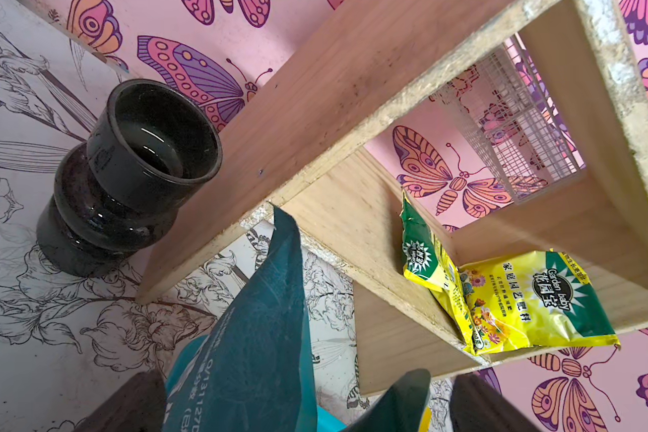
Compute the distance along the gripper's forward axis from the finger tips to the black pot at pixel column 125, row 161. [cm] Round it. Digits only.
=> 15
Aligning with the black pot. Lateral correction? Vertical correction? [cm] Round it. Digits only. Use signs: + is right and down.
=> [-12, -1]
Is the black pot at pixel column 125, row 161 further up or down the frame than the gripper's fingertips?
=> up
